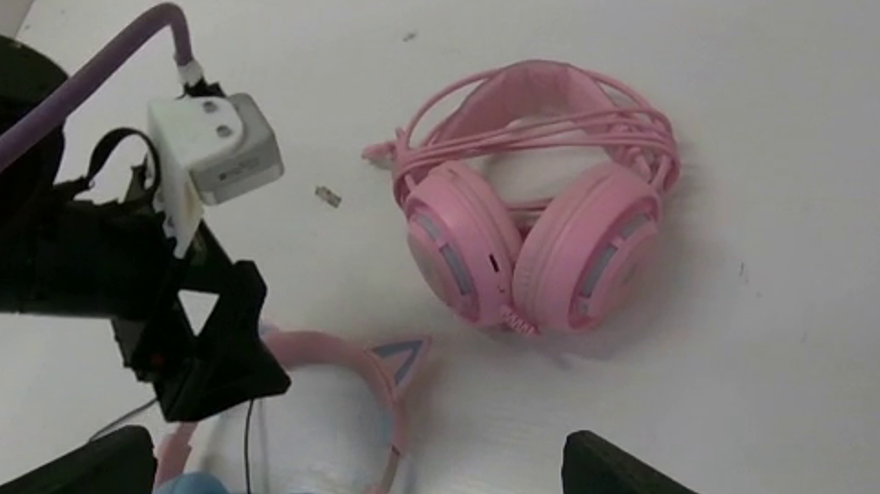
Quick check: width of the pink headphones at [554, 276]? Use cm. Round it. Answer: 18
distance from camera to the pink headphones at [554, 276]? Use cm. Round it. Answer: 39
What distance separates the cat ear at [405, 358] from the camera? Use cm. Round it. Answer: 48
